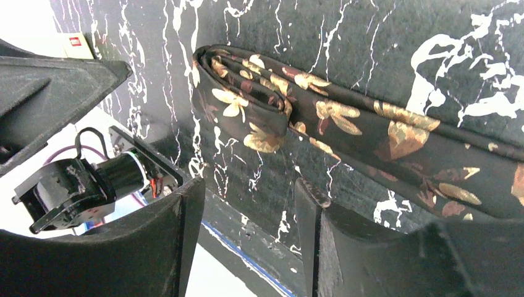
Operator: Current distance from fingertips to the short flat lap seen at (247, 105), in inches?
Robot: 2.0 inches
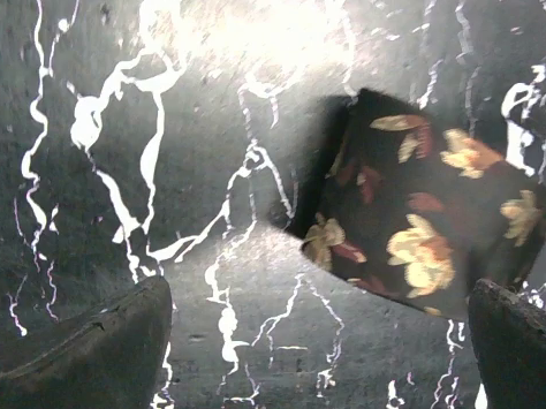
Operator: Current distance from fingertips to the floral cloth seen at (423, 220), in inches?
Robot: 2.5 inches
